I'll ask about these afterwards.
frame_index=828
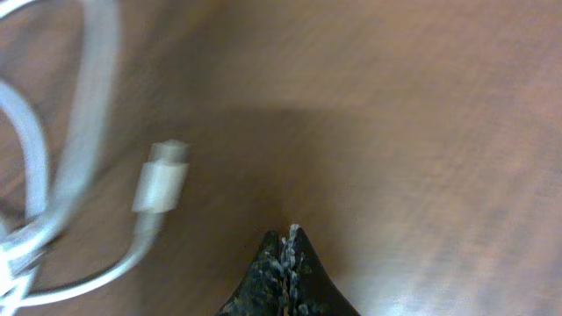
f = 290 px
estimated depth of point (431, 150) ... 0.10 m
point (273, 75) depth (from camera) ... 0.11 m
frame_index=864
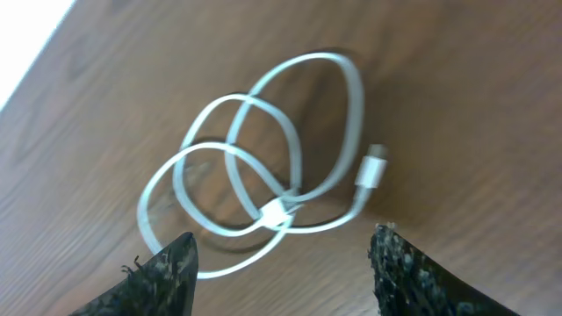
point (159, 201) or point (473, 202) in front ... Point (473, 202)
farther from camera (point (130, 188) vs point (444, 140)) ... Point (130, 188)
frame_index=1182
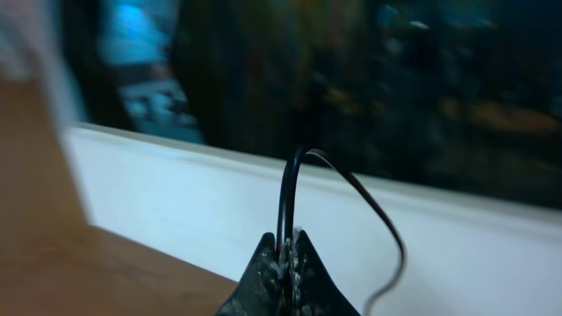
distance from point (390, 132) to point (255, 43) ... 0.35 m
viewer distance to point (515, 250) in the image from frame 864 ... 0.13 m
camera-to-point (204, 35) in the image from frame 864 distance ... 0.24 m
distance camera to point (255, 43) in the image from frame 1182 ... 0.63 m
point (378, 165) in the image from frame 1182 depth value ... 0.61 m
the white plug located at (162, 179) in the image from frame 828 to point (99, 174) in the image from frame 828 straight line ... 0.02 m
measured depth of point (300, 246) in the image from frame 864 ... 0.17 m
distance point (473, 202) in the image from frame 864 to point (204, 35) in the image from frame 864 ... 0.22 m
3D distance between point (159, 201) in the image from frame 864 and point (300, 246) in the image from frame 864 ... 0.13 m
